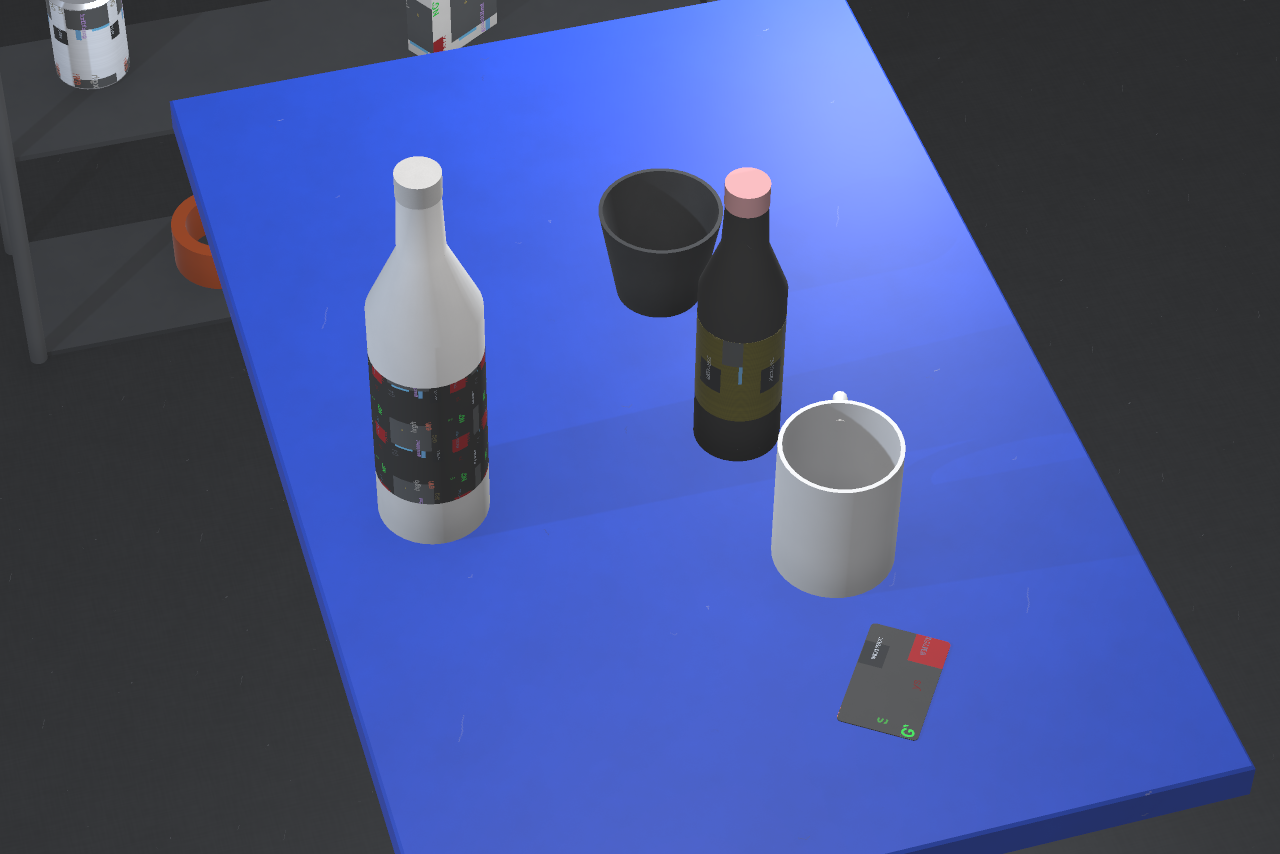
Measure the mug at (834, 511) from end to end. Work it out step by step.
Real span ≈ 13.4 cm
Edges: (826, 596), (846, 395)
Span in pixels = √((846 − 826)² + (596 − 395)²) = 202 px
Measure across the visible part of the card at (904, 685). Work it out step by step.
Real span ≈ 5.3 cm
Edges: (855, 668), (932, 695)
Span in pixels = √((932 − 855)² + (695 − 668)²) = 82 px
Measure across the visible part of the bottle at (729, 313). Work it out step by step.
Real span ≈ 5.9 cm
Edges: (697, 312), (786, 316)
Span in pixels = √((786 − 697)² + (316 − 312)²) = 89 px
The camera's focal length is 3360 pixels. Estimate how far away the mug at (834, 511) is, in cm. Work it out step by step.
Depth = focal length × real span / span in pixels = 3360 × 13.4 / 202 = 222.9 cm
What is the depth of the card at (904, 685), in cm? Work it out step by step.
Depth = focal length × real span / span in pixels = 3360 × 5.3 / 82 = 217.2 cm
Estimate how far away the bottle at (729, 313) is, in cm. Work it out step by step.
Depth = focal length × real span / span in pixels = 3360 × 5.9 / 89 = 222.7 cm
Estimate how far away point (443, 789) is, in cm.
210.8
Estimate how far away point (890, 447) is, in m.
2.201
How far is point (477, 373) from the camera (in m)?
2.158
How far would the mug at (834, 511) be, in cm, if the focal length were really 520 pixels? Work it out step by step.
Depth = focal length × real span / span in pixels = 520 × 13.4 / 202 = 34.5 cm
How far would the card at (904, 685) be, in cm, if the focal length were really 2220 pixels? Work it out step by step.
Depth = focal length × real span / span in pixels = 2220 × 5.3 / 82 = 143.5 cm
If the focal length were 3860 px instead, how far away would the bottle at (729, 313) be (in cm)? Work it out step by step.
Depth = focal length × real span / span in pixels = 3860 × 5.9 / 89 = 255.9 cm
